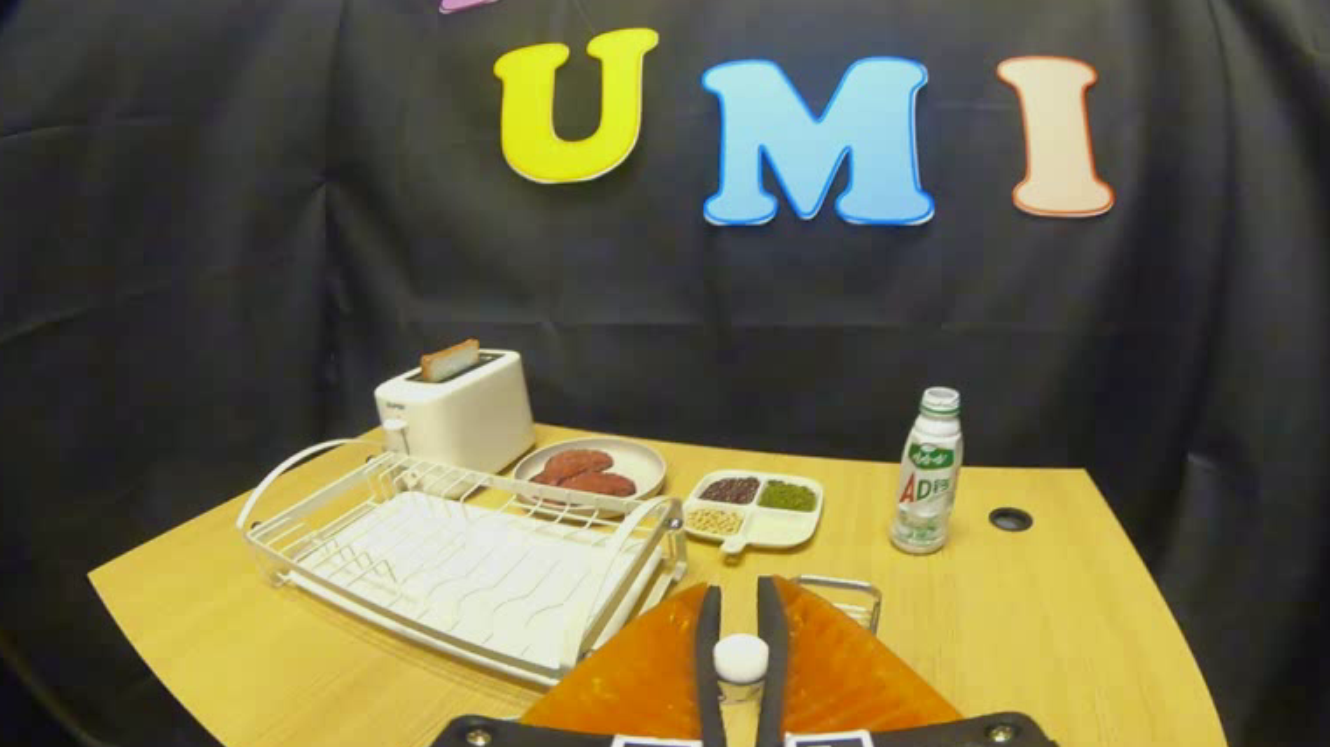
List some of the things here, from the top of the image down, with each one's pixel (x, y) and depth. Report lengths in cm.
1. colorful foam letter: [868, 121]; 78.1 cm
2. colorful foam letter: [531, 146]; 87.2 cm
3. colorful foam letter: [1061, 179]; 74.1 cm
4. white toaster: [480, 418]; 68.7 cm
5. white bottle: [931, 457]; 53.6 cm
6. white divided plate: [641, 464]; 76.8 cm
7. white divided plate: [770, 529]; 61.0 cm
8. white dish rack: [469, 565]; 49.4 cm

